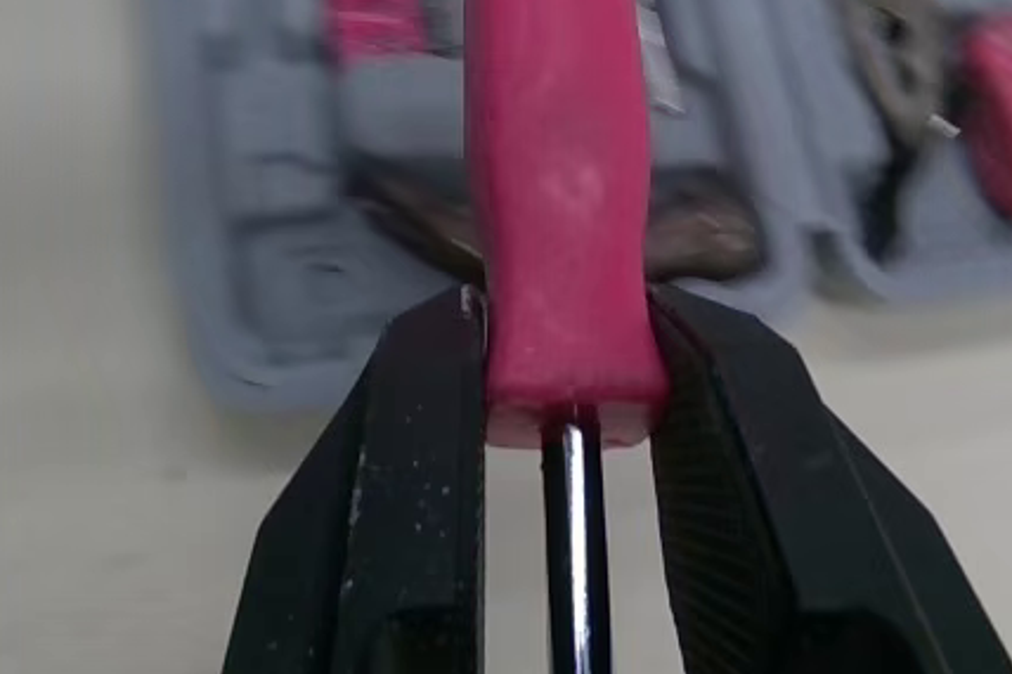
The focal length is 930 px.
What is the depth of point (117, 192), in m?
0.172
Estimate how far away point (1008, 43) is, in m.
0.207
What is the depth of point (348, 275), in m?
0.169
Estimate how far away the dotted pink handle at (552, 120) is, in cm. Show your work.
True span ≈ 2.0 cm
Edges: (468, 127), (647, 114)
Span in the image = √((647 - 468)² + (127 - 114)²) = 179 px
Distance from the camera = focal length × true span / span in the image = 930 × 2.0 / 179 = 10.4 cm
